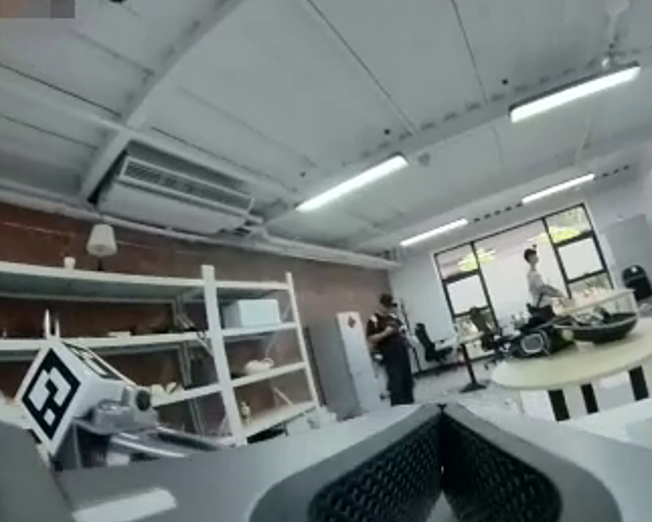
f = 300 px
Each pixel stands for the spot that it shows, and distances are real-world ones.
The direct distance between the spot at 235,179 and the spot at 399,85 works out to 1.78m.
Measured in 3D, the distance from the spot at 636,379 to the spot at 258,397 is 3.41m.
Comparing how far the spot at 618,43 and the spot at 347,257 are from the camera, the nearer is the spot at 618,43.
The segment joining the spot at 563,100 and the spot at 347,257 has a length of 3.80m.
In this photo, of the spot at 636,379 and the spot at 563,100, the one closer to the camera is the spot at 636,379.
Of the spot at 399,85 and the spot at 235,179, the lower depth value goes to the spot at 399,85.
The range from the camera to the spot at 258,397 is 3.37m.
